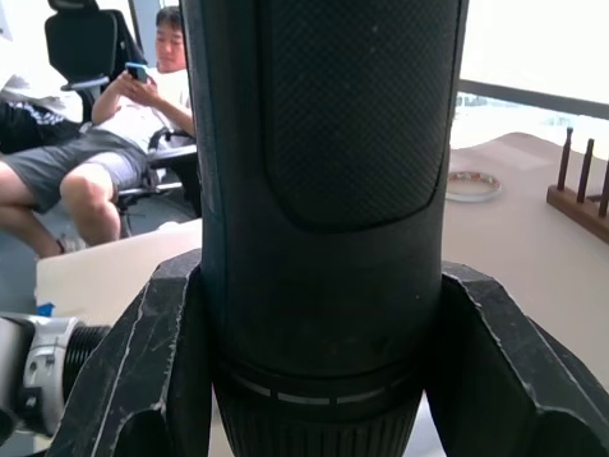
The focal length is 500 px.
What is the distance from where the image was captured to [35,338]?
28.7 centimetres

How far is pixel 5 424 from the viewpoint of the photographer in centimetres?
25.5

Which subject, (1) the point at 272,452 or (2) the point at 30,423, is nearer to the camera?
(1) the point at 272,452

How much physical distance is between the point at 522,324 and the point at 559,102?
3.125 feet

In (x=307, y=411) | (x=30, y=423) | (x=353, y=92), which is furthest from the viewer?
(x=30, y=423)

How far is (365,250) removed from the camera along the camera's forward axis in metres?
0.066

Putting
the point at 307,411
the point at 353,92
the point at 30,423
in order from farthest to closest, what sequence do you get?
the point at 30,423
the point at 307,411
the point at 353,92

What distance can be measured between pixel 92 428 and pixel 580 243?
600mm

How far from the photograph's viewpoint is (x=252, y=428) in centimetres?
8.5

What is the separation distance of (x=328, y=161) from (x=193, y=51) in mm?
22

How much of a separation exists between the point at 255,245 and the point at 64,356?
25.8cm

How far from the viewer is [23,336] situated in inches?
11.24

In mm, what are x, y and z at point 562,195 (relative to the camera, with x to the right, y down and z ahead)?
(317, -41, 630)

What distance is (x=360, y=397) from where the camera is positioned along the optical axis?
0.254 ft

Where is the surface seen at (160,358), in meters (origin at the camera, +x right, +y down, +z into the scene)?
(-0.018, 0.016, 0.063)

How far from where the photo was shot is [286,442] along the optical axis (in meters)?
0.082

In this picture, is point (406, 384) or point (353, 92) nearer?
point (353, 92)

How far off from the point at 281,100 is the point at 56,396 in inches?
10.62

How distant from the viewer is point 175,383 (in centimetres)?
6.2

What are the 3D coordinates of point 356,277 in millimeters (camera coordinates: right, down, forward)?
(7, 6, 67)

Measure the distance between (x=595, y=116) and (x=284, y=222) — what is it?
3.056ft

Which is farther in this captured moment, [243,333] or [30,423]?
[30,423]

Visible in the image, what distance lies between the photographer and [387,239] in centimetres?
6.6
